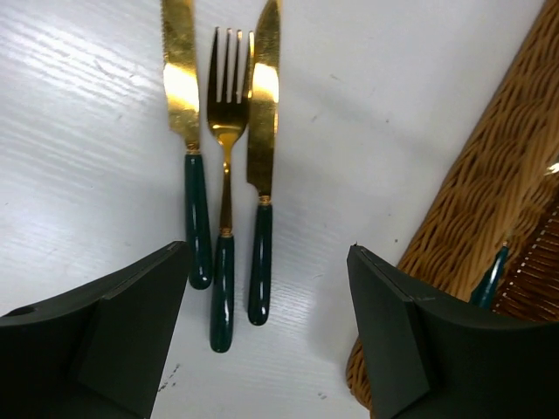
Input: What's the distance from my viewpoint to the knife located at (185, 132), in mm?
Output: About 186 millimetres from the camera.
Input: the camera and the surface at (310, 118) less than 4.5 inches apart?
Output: no
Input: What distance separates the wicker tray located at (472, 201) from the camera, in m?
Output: The depth is 0.219 metres.
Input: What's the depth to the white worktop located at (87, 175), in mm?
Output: Estimated at 180 millimetres.
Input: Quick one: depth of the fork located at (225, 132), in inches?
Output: It's 7.6 inches away.
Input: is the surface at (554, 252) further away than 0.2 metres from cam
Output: yes
